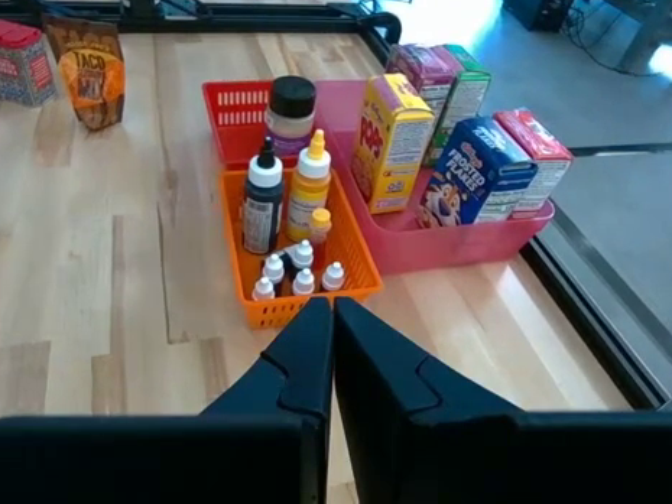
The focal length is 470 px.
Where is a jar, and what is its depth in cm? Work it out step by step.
Location: (291, 107)
Edges: (285, 154), (292, 76)
Span in the image = √((292 − 285)² + (154 − 76)²) = 78 px
Physical span ≈ 7.4 cm
Distance from the camera = focal length × physical span / span in the image = 470 × 7.4 / 78 = 44.6 cm
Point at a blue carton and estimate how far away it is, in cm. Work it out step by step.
Location: (483, 174)
Edges: (458, 224), (505, 130)
Span in the image = √((505 − 458)² + (224 − 130)²) = 105 px
Physical span ≈ 9.0 cm
Distance from the camera = focal length × physical span / span in the image = 470 × 9.0 / 105 = 40.3 cm
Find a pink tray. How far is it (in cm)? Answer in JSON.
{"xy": [409, 249], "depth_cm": 42.2}
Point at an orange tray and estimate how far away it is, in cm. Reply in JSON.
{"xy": [268, 314], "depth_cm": 37.1}
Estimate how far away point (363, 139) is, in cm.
48.9
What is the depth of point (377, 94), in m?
0.443
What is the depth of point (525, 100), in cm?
250.9
